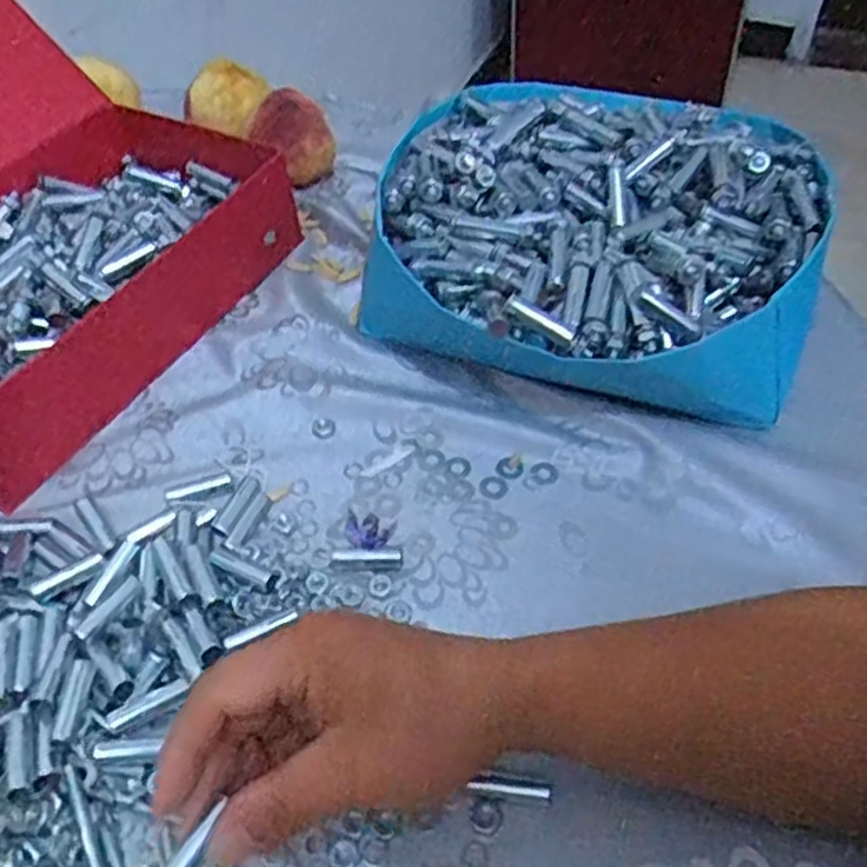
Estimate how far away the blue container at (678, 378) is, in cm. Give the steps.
Edges: (375, 190), (818, 294)
Real size ≈ 30.3 cm
Size in pixels = √((818 − 375)² + (294 − 190)²) = 455 px
Focal length ≈ 830 px
Depth = focal length × real size ÷ size in pixels = 830 × 30.3 ÷ 455 = 55.3 cm
